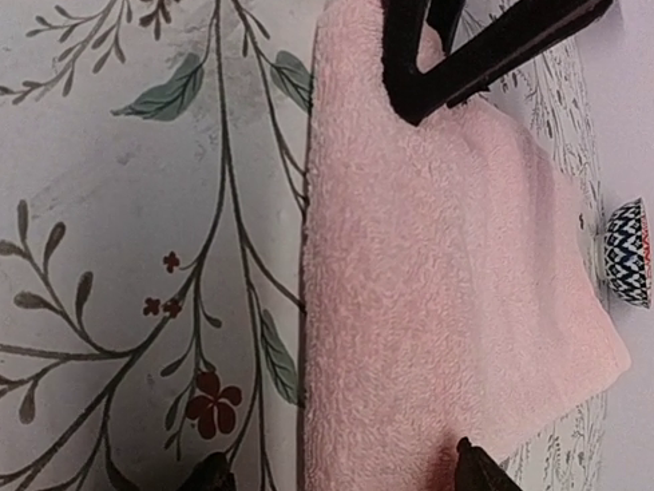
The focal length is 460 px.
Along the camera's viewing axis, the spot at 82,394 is 3.0 inches out.
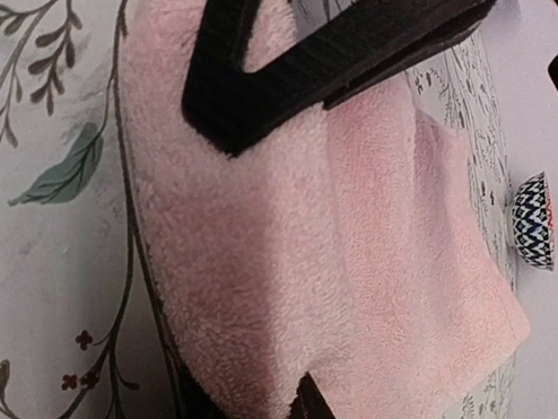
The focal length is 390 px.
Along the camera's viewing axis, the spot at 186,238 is 3.2 inches out.
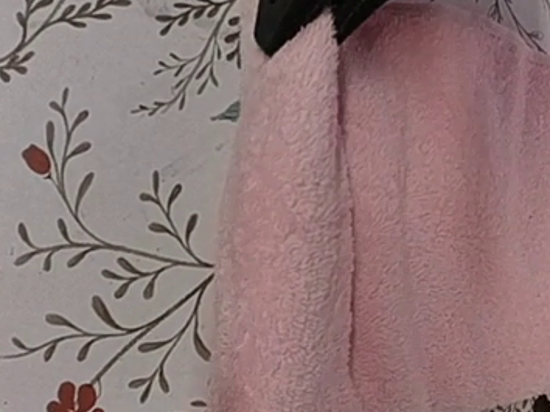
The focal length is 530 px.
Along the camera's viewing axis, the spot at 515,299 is 7.8 inches out.
